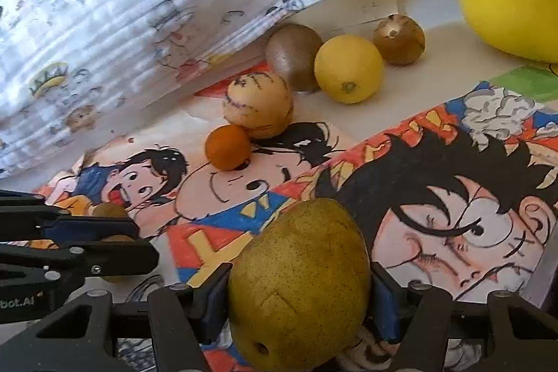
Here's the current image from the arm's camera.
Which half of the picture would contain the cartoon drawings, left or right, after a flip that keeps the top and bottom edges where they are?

Left

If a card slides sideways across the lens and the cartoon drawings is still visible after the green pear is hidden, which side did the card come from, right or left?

Left

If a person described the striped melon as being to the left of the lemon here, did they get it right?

Yes

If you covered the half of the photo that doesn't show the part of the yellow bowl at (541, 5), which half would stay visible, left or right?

Right

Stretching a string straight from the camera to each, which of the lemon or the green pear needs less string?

The green pear

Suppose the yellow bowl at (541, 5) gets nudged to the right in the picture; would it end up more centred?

No

